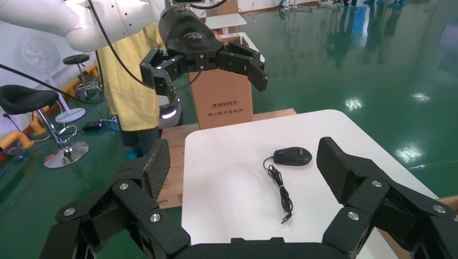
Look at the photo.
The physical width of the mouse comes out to 48 mm.
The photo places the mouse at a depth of 631 mm.
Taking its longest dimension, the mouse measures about 102 mm.
